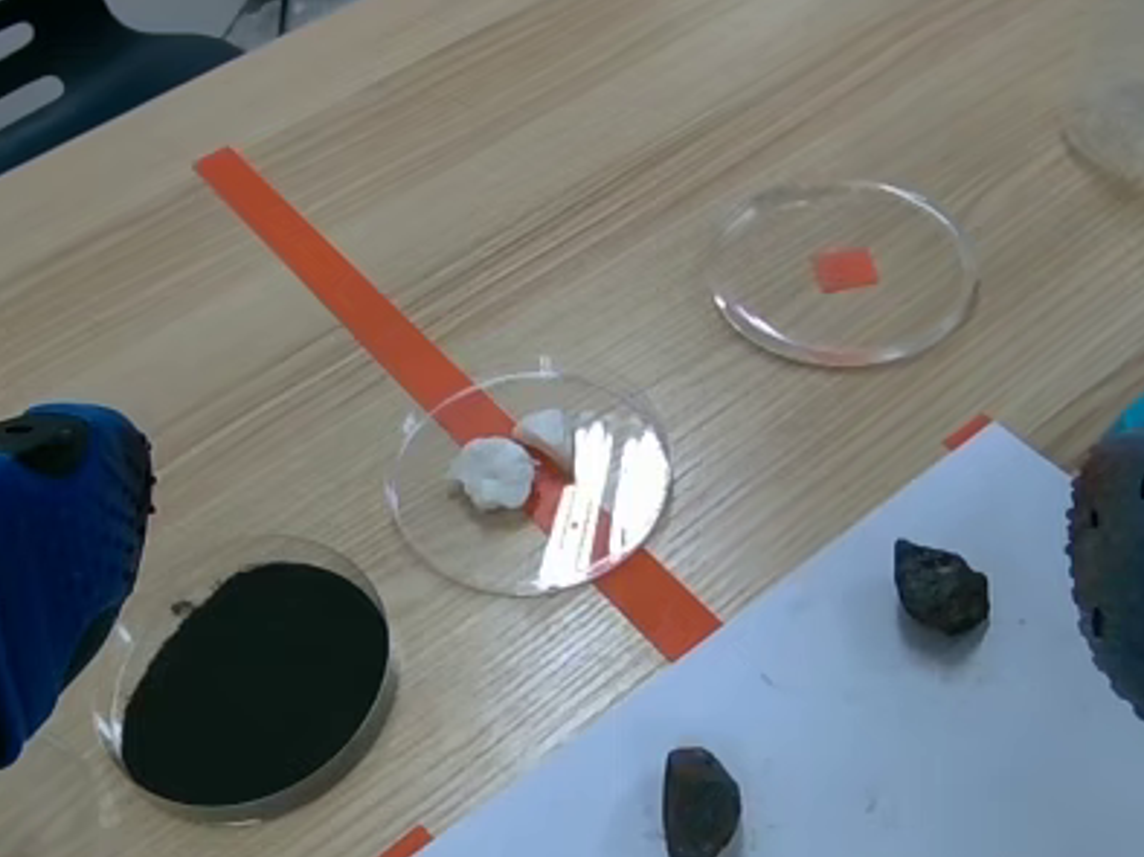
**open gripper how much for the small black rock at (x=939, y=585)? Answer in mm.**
About 22 millimetres.

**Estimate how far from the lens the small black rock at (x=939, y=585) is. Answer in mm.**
298 millimetres, roughly.

